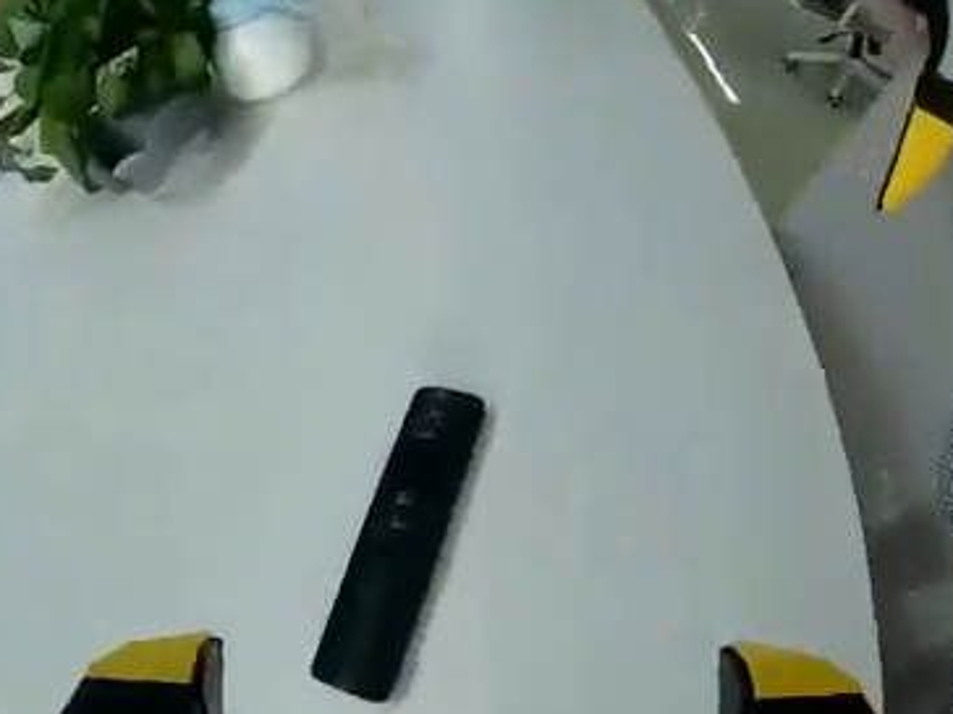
With the plant as the goal, is the required motion of the black remote to the left or to the right in the image?
left

From this view, does the black remote appear narrower than 7 centimeters? (yes/no)
yes

Relative to the plant, is the black remote up or down in the image?
down

To get the black remote over to the plant, would it have to move closer to the camera or farther from the camera?
farther

